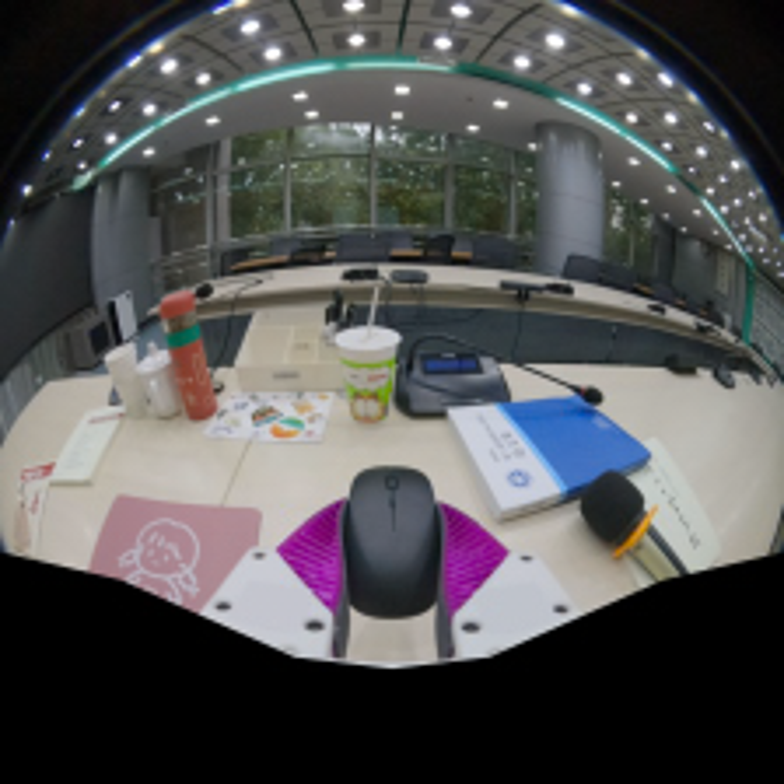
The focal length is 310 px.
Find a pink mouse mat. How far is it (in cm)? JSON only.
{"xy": [169, 547], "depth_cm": 24.4}
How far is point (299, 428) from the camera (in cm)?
46.2
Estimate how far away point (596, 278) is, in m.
2.71
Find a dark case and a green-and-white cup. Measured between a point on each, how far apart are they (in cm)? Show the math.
Dark case: pixel (449, 376), depth ~ 52.7 cm
Green-and-white cup: pixel (369, 369), depth ~ 41.4 cm
Gap across the image ~ 13.1 cm
Depth gap = 52.7 - 41.4 = 11.3 cm
Distance = sqrt(gap across the image**2 + depth gap**2) = sqrt(13.1**2 + 11.3**2) = 17.3 cm
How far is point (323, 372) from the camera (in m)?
0.54
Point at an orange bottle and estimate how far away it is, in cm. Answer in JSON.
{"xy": [187, 355], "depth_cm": 41.4}
